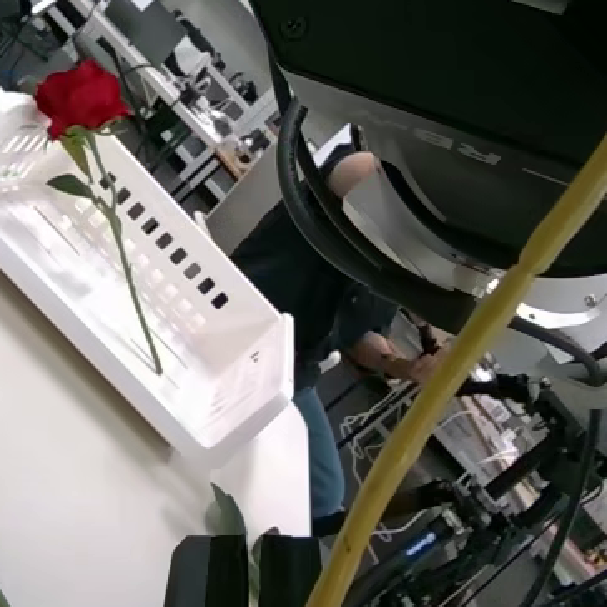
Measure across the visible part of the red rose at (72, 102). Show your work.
Physical size ~ 7.4 cm
Endpoints: (44, 114), (118, 84)
Size in pixels = sqrt((118 - 44)**2 + (114 - 84)**2) = 80 px
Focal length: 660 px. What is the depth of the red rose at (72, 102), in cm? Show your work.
Depth = focal length * physical size / size in pixels = 660 * 7.4 / 80 = 61.0 cm
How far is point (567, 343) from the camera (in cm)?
28.5
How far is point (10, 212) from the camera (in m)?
0.683
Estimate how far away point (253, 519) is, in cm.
63.4
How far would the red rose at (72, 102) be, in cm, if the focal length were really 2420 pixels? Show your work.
Depth = focal length * physical size / size in pixels = 2420 * 7.4 / 80 = 223.8 cm
